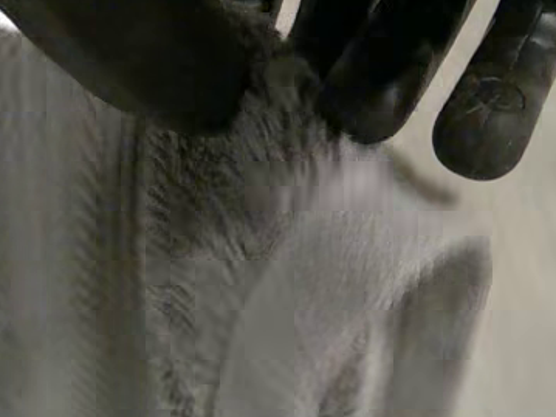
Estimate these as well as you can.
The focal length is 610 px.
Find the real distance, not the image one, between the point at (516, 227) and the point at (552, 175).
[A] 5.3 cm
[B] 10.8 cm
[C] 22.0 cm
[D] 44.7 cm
A
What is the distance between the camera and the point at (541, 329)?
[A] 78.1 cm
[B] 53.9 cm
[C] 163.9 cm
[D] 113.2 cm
B
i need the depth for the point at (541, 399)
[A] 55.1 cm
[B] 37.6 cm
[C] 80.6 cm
A
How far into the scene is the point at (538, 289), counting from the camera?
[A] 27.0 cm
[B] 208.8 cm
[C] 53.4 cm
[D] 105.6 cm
C
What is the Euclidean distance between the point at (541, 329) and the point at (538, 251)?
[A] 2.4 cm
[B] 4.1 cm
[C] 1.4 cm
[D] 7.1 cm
D
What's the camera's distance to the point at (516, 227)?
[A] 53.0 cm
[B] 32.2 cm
A
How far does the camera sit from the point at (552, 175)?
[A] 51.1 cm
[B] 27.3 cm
A
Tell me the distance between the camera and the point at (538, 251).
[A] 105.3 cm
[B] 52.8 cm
B
